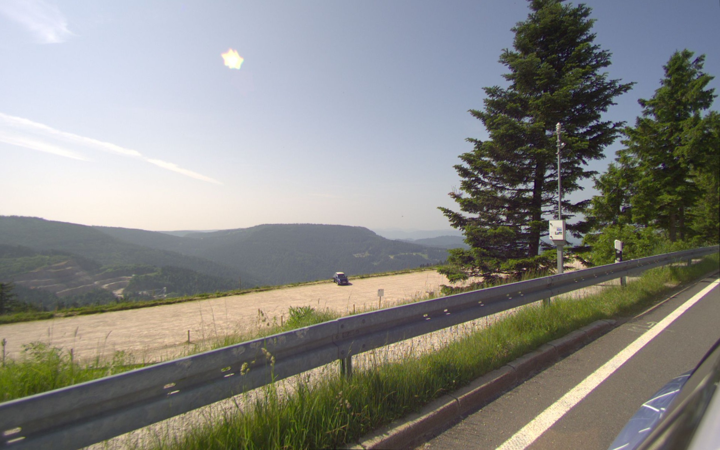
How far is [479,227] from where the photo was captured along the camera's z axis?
567 inches

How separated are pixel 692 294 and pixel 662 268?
308 cm

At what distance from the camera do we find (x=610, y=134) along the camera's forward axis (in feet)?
49.4

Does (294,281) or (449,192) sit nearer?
(449,192)

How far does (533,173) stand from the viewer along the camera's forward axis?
1595 centimetres

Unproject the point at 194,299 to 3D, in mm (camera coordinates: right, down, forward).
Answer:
(-19354, 9100, 44811)

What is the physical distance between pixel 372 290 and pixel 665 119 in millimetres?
34124

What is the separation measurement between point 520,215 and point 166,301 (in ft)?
131

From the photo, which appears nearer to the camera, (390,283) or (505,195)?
(505,195)

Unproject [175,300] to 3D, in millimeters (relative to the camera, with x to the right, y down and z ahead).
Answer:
(-21129, 9032, 43707)

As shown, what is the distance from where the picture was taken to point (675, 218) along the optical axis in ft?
92.4

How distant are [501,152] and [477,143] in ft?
5.98

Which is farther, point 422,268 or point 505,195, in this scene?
point 422,268

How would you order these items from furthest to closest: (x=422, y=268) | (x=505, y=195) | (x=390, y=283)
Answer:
(x=422, y=268), (x=390, y=283), (x=505, y=195)

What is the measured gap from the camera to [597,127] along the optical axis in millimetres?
14241

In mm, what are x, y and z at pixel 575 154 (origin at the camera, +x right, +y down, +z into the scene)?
(8201, -2377, 13880)

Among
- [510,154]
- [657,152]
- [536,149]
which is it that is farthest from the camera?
[657,152]

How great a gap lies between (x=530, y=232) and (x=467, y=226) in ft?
8.71

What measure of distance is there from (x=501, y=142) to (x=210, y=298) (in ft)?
134

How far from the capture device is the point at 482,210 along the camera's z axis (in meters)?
16.3

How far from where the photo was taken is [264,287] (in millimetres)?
50741

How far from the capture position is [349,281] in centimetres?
5571

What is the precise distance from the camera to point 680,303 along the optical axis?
718 centimetres
